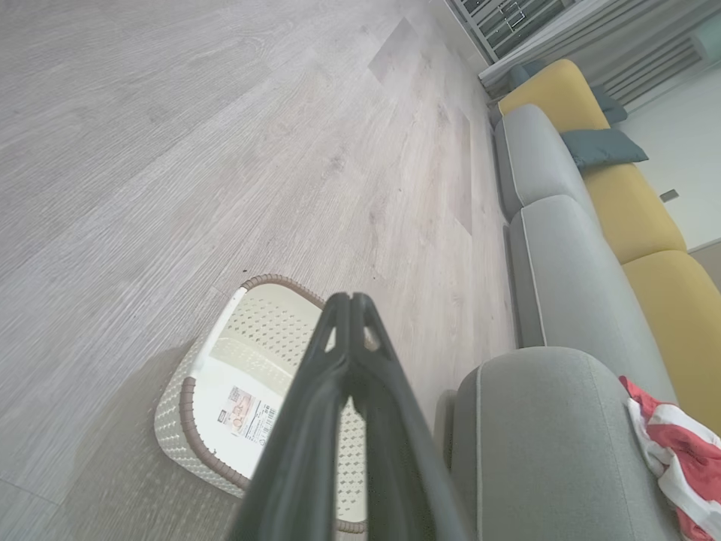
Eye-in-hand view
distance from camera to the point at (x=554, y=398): 0.67 meters.
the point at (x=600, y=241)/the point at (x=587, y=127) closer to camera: The point at (x=600, y=241).
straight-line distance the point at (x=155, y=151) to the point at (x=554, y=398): 0.83 meters.
